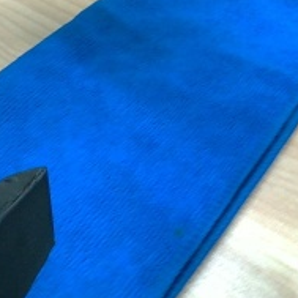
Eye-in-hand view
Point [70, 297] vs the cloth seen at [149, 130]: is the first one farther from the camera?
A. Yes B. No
B
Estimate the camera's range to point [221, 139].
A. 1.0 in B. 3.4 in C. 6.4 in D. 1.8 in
C
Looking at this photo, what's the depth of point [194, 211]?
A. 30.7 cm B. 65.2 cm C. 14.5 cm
C
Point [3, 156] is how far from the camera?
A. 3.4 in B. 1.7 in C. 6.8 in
C
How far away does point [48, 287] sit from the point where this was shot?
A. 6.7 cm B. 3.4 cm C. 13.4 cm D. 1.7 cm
C
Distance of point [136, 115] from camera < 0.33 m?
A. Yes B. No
A
